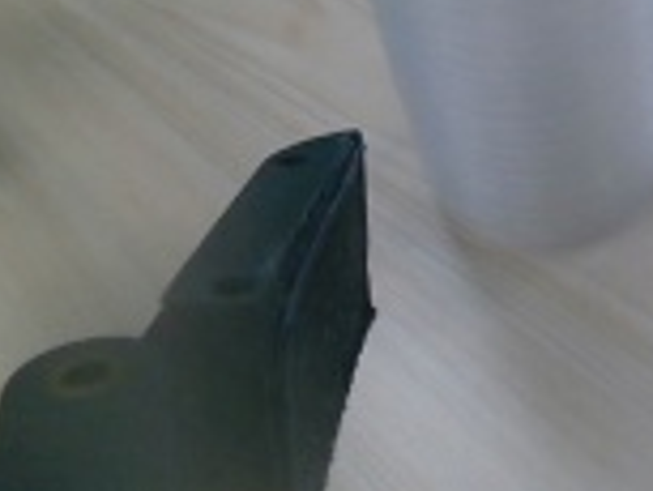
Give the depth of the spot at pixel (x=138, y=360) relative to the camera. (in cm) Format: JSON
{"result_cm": 7.4}
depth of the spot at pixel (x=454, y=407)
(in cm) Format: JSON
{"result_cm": 22.3}
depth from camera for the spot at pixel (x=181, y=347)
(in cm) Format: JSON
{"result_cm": 7.5}
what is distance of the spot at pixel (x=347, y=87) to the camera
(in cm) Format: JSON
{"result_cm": 30.2}
